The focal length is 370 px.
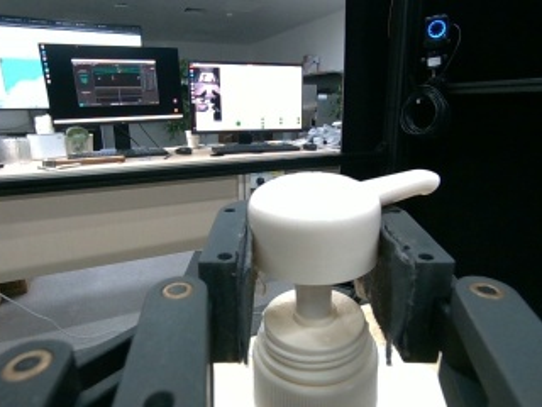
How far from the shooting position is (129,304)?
75.98 inches

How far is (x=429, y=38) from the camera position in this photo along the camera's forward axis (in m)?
1.177

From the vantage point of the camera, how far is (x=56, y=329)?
170.5 centimetres

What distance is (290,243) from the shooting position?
8.5cm

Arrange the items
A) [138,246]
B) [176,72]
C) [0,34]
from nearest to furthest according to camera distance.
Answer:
[138,246], [176,72], [0,34]

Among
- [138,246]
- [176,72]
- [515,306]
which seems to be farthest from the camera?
[176,72]

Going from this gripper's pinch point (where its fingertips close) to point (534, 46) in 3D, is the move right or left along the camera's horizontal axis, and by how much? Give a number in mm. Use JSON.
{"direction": "right", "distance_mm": 716}

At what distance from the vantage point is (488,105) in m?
1.120

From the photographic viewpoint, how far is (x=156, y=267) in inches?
92.52

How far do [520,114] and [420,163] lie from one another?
378 millimetres

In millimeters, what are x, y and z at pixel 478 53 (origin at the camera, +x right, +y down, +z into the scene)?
(646, -467, 1121)

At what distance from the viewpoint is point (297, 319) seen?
95 millimetres

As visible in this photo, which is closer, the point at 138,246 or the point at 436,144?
the point at 436,144

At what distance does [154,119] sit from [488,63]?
4.827 ft

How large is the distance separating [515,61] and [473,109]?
173 millimetres

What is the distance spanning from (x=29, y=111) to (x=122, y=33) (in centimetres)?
125.9

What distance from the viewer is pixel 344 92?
53.26 inches

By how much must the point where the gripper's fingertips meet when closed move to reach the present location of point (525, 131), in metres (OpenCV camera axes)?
(0.727, -0.216, 0.928)

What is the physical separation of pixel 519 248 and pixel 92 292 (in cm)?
202.0

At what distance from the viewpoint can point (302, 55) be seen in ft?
20.084

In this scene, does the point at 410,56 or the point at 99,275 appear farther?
the point at 99,275

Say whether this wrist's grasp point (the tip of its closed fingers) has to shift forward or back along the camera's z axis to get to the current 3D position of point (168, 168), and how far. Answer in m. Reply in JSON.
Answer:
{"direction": "forward", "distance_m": 0.984}

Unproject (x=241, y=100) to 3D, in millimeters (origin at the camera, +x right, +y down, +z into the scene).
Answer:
(-151, -526, 1891)

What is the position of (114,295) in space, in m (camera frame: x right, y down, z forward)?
(-0.856, 0.505, 2.022)

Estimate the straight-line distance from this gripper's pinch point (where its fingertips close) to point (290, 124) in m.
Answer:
1.931

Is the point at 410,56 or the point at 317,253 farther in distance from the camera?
the point at 410,56

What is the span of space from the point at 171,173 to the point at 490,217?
3.342 feet
